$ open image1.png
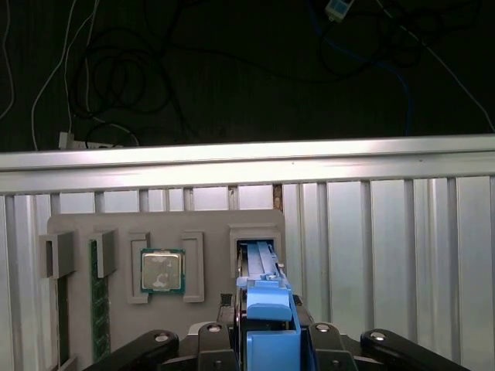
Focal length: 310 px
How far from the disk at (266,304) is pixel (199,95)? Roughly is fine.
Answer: 1.06 metres or so.
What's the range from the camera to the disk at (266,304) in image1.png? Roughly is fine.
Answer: I'd say 0.12 metres.
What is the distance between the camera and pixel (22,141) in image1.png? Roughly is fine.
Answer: About 1.10 metres from the camera.
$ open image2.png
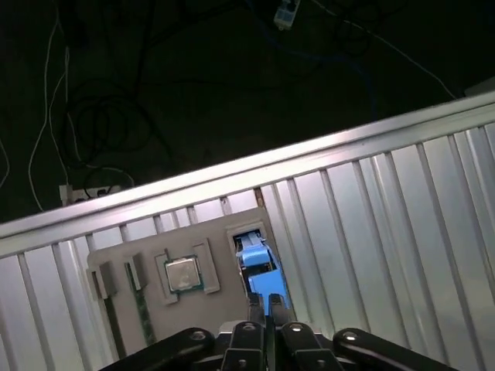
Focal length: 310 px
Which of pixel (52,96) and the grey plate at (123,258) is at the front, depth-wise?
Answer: That would be the grey plate at (123,258).
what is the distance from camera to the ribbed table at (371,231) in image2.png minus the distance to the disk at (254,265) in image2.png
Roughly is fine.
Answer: Roughly 0.16 metres farther from the camera.
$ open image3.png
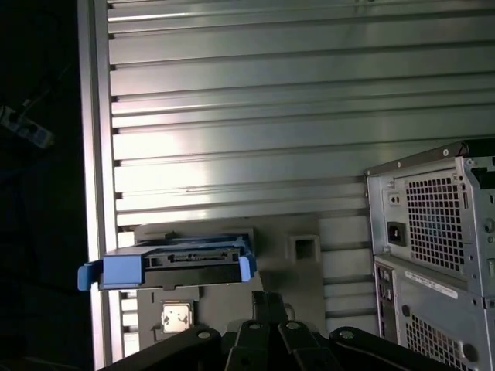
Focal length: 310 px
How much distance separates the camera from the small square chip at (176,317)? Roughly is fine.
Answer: Its depth is about 0.34 metres.
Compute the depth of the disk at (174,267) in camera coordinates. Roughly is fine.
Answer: 0.21 metres from the camera.
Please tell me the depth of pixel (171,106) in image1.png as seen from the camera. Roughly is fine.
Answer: 1.09 metres.
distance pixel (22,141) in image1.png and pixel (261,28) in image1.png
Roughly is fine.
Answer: Estimated: 0.96 metres.
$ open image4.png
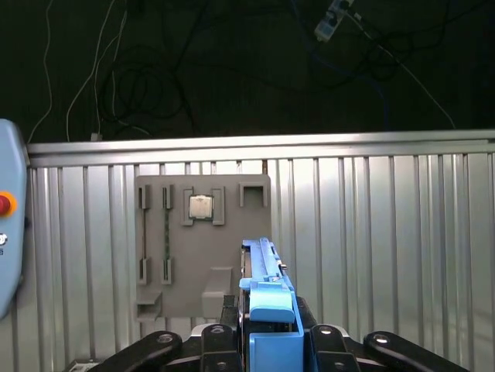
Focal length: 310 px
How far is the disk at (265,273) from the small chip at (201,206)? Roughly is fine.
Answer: The distance is about 0.29 metres.
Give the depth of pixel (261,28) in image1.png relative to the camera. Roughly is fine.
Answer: Depth: 1.09 metres.
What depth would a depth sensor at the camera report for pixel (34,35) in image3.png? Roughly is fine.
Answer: Around 1.21 metres.
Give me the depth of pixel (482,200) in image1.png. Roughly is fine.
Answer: It's 0.28 metres away.
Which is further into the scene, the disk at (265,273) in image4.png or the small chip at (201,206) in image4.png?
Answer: Looks like the small chip.
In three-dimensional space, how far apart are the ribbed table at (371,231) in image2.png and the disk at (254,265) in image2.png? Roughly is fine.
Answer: They're about 0.21 metres apart.
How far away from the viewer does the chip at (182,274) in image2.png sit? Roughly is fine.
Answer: The depth is 0.33 metres.
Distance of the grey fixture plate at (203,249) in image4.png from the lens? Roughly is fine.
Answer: Close to 0.47 metres.
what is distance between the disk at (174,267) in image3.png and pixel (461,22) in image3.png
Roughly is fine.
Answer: Straight line: 0.45 metres.
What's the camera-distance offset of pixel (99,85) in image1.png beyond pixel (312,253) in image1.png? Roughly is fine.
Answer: 0.82 metres, approximately.
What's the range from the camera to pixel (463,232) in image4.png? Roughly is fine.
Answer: Roughly 0.48 metres from the viewpoint.
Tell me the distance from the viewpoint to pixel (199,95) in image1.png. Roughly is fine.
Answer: About 1.09 metres from the camera.
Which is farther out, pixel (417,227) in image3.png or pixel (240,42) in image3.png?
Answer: It's pixel (240,42) in image3.png.
